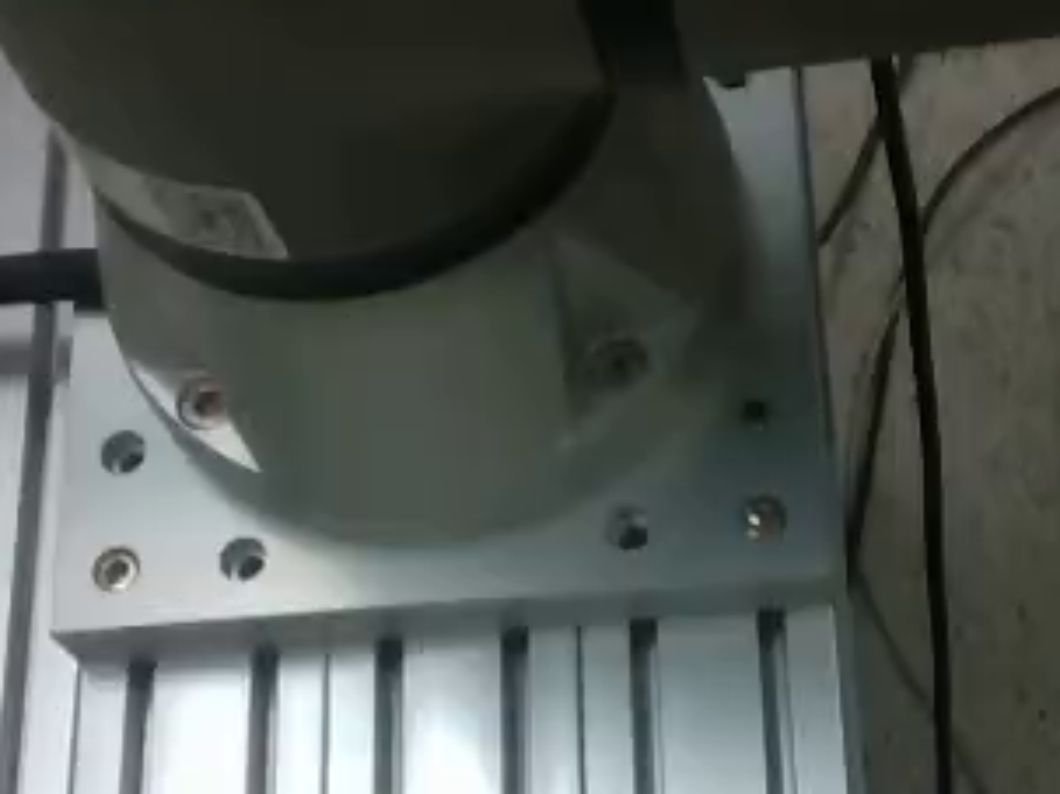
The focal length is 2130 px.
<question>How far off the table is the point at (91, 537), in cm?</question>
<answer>Its height is 2.6 cm.</answer>
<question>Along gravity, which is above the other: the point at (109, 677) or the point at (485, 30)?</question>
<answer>The point at (485, 30) is higher.</answer>
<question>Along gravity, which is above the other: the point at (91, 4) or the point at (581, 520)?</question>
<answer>It's the point at (91, 4).</answer>
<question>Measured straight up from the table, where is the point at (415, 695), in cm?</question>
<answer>It's 0.0 cm up.</answer>
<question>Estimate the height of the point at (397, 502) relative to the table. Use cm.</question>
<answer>It's 4.3 cm up.</answer>
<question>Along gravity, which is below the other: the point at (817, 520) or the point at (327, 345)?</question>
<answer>The point at (817, 520) is lower.</answer>
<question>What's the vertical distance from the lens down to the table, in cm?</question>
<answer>The camera is at 46.3 cm.</answer>
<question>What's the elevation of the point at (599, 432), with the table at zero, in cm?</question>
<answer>It's 4.7 cm up.</answer>
